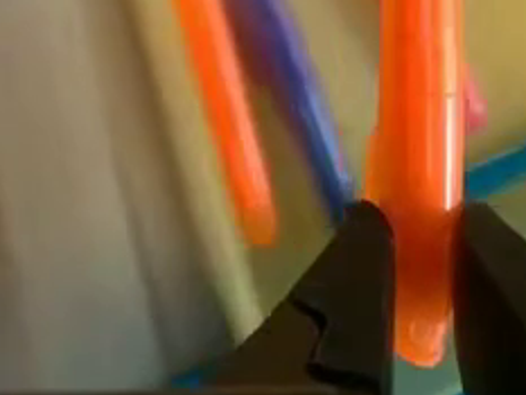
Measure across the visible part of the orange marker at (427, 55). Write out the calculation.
Physical size ≈ 1.1 cm
Edge pixels: (380, 54), (463, 57)
Size in pixels = √((463 − 380)² + (57 − 54)²) = 83 px
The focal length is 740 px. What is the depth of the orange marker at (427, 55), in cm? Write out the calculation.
Distance = focal length × physical size ÷ size in pixels = 740 × 1.1 ÷ 83 = 9.8 cm
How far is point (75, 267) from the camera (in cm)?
18.0
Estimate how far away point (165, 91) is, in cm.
18.4
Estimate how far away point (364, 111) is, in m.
0.207
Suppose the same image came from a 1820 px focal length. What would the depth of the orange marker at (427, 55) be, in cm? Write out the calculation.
Distance = focal length × physical size ÷ size in pixels = 1820 × 1.1 ÷ 83 = 24.1 cm
